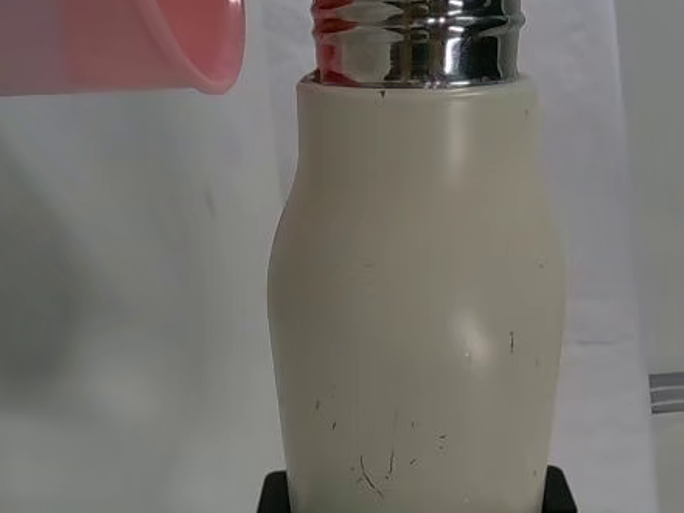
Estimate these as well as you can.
| nearer item, the spot at pixel (619,244) vs the spot at pixel (422,198) | The spot at pixel (422,198). |
| the spot at pixel (659,8) vs the spot at pixel (84,84) nearer camera | The spot at pixel (84,84). |
| nearest pick (the spot at pixel (600,381), the spot at pixel (98,230)) | The spot at pixel (98,230). |
